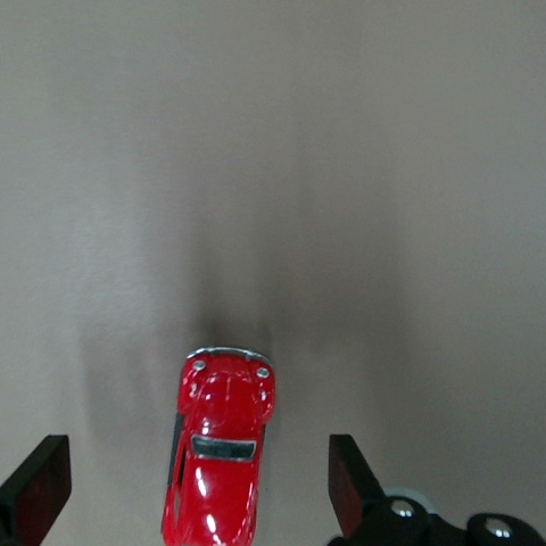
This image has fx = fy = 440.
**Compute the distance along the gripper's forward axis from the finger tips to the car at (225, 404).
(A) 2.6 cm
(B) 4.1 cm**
A

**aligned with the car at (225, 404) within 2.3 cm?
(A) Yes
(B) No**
A

